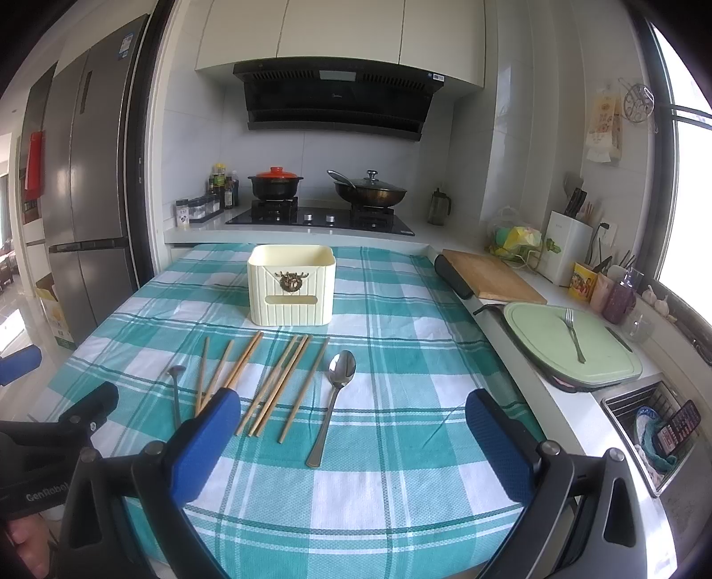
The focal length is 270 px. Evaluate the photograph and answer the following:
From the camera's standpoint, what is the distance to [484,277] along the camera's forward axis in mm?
638

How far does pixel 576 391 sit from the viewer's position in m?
0.307

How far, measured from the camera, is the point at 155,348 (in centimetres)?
40.1

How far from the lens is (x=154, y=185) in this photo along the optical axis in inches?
28.64

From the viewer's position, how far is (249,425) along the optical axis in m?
0.311

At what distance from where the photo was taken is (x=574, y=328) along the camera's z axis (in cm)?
46.3

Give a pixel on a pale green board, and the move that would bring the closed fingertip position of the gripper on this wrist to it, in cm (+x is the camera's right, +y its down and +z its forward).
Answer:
[541,340], offset (34.8, 2.2, 28.3)

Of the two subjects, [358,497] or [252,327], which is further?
[252,327]

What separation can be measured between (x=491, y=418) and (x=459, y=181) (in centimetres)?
131.0

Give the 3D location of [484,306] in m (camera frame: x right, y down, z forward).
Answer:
(0.281, -0.005, 0.529)

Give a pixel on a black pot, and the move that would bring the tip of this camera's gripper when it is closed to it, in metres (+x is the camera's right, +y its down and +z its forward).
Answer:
(274,185), offset (-0.323, -0.550, 0.902)

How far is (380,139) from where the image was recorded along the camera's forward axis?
1232mm

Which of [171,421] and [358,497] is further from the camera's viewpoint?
[171,421]

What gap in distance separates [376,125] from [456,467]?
1.389 m

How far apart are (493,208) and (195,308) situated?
42.54 inches

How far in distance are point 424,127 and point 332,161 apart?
53.6 centimetres

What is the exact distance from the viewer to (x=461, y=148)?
3.559 feet

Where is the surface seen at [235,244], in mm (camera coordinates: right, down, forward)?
(-417, -228, 901)

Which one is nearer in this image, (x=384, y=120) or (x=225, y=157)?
(x=384, y=120)
